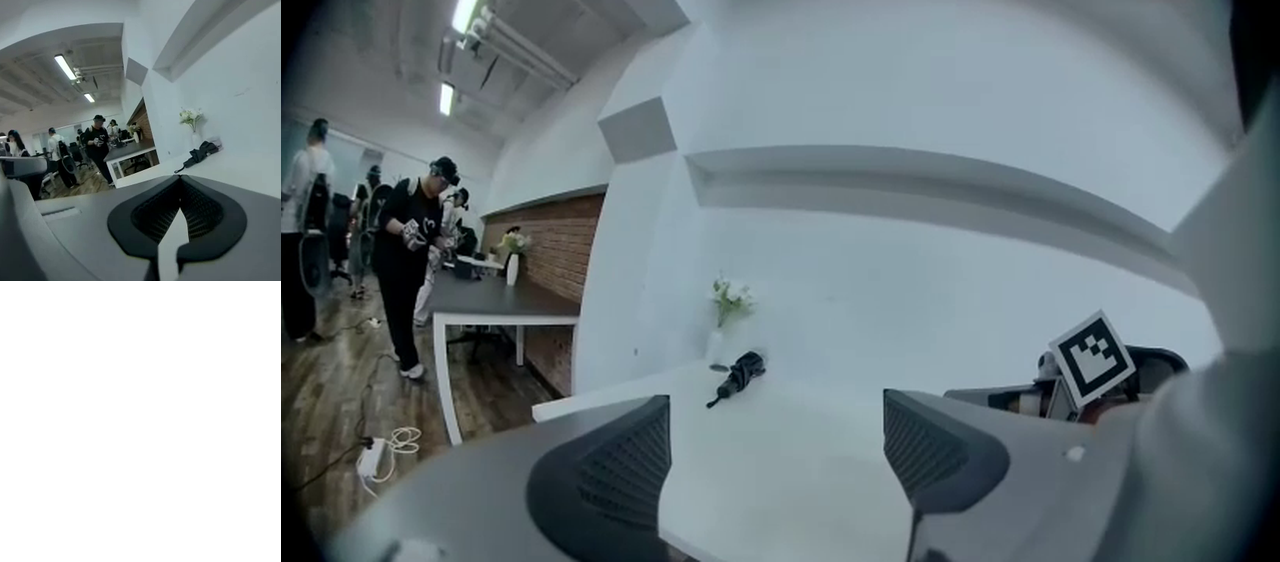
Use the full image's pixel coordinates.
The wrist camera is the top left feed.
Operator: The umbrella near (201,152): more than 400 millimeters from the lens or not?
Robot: yes
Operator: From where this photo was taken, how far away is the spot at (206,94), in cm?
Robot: about 53.9 centimeters
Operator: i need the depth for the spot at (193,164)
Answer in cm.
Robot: about 51.4 centimeters
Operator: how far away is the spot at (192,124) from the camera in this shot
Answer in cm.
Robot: about 64.6 centimeters
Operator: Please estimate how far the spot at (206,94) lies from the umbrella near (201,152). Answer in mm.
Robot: about 337 millimeters
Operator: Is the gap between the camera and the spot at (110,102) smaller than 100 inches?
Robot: no
